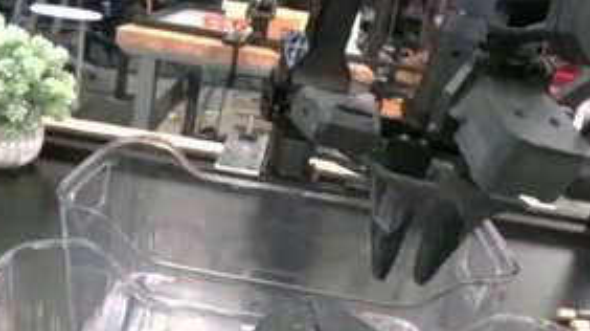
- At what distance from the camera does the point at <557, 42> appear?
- 304 millimetres
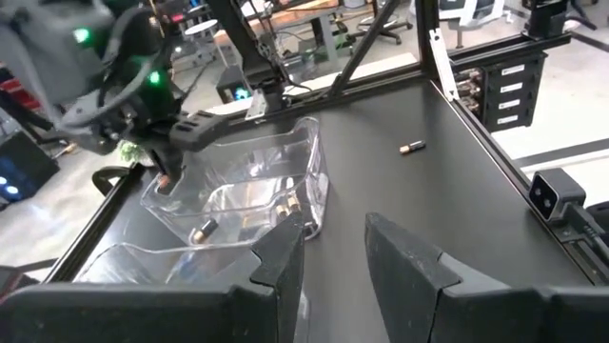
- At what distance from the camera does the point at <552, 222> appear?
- 370 millimetres
